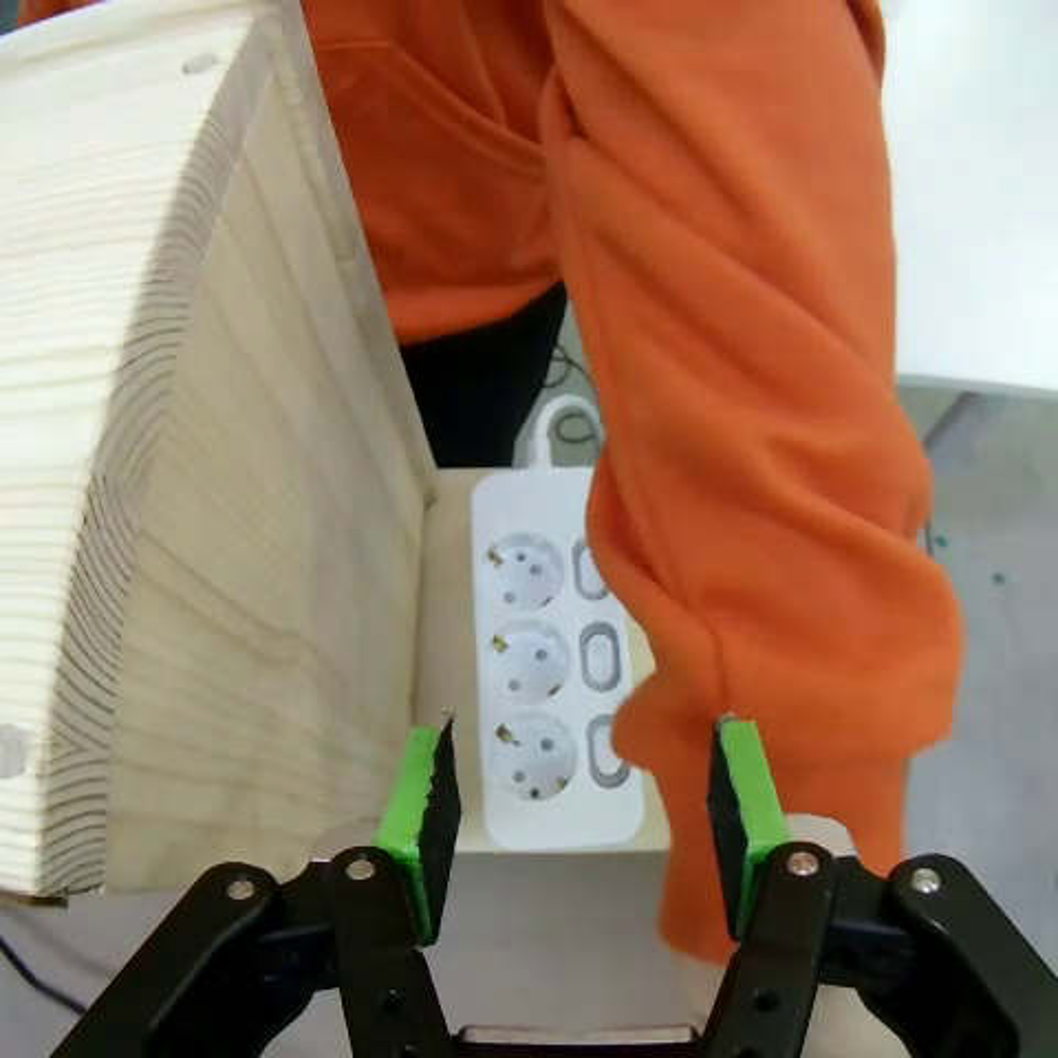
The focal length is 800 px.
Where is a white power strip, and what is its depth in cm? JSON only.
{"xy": [552, 629], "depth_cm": 36.0}
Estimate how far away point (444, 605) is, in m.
0.40
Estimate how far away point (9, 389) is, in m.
0.11
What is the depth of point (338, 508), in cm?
25.2
